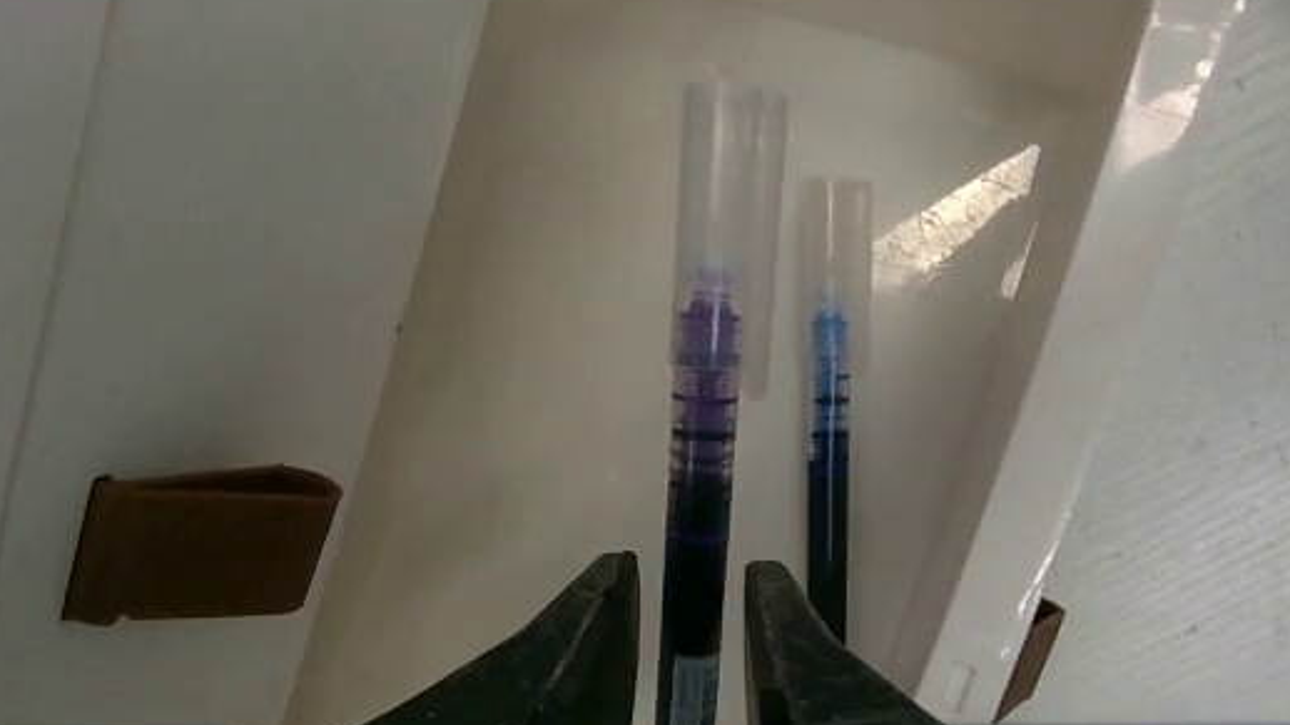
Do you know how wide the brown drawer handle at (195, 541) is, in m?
0.021
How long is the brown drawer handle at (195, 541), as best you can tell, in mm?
35
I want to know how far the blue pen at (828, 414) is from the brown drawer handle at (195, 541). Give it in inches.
5.7
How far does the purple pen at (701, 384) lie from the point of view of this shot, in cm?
15.1
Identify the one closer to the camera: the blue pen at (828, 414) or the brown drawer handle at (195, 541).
brown drawer handle
